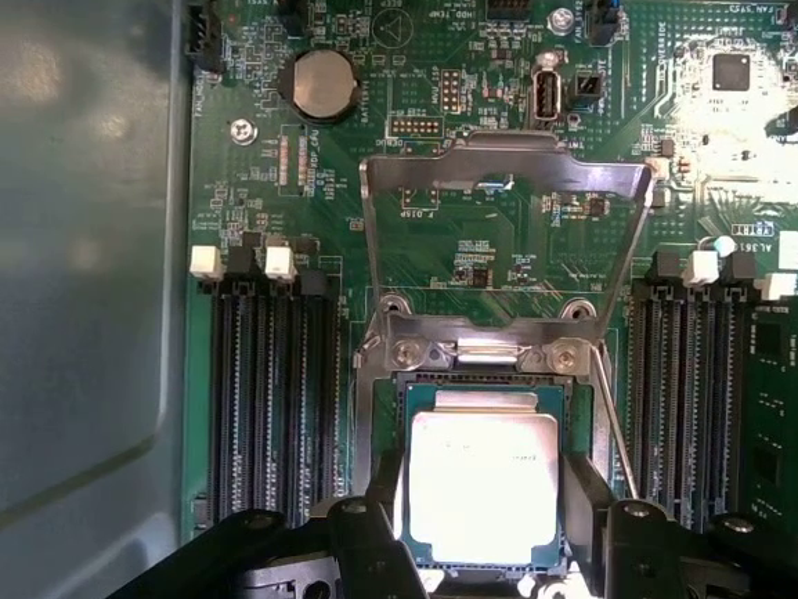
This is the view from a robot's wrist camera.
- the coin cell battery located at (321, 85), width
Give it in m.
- 0.024 m
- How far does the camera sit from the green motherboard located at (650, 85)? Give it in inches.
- 6.5 in
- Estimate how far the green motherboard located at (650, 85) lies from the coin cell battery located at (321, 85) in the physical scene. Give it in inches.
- 3.9 in
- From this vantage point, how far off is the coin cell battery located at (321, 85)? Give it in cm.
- 16.0 cm
